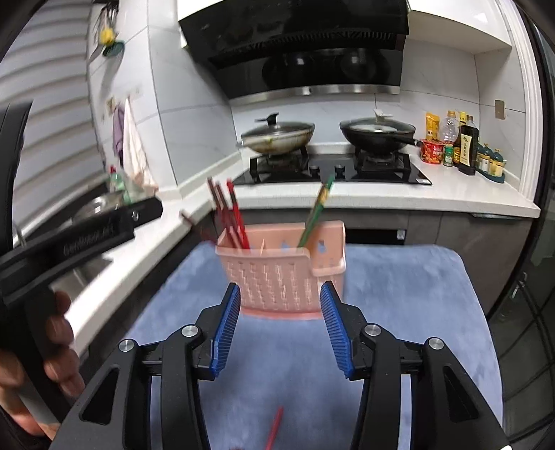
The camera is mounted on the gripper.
**Measure how far the surface at [290, 365] and the surface at [376, 168] are from each other.**
750 millimetres

**Which is closer: the surface at [433, 274], the surface at [437, 316]?**
The surface at [437, 316]

**The surface at [138, 160] is how far from the camera?**
716 millimetres

**Checking: how far is the surface at [455, 307] from my camera right now?**
287 millimetres

